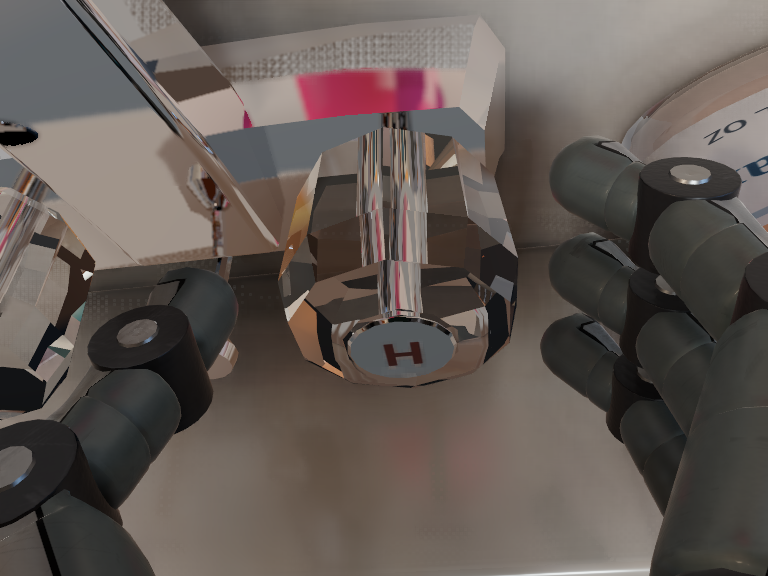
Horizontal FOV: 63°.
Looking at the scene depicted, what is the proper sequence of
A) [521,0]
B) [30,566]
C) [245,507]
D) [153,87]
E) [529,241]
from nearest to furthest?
[30,566]
[153,87]
[521,0]
[245,507]
[529,241]

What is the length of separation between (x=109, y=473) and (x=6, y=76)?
63 mm

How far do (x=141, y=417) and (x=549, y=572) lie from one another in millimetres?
107

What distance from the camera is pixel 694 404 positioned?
85mm

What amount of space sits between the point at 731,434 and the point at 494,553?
0.372 feet

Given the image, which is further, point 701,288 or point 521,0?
point 521,0

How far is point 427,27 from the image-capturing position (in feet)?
0.488

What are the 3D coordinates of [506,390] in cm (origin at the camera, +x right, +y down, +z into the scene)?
(3.5, 3.0, 18.0)

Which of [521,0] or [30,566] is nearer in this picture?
[30,566]

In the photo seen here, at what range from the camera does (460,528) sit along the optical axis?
0.158 m

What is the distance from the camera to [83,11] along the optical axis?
0.283ft

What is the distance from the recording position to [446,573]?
0.500 feet

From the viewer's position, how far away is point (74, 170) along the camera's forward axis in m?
0.123

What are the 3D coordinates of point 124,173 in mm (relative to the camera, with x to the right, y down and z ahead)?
(-52, -23, 125)

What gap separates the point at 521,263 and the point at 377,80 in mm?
89

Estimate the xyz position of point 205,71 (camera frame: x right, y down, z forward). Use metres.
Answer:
(-0.036, -0.043, 0.124)

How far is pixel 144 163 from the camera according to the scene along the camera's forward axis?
0.400 ft

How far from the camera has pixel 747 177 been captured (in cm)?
13.6

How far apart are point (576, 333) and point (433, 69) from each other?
68 millimetres

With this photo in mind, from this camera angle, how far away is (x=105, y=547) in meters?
0.072

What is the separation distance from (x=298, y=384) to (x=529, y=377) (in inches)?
2.73

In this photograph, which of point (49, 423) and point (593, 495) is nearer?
point (49, 423)

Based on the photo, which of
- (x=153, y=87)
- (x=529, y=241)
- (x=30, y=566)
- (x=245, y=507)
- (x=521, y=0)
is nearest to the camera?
(x=30, y=566)
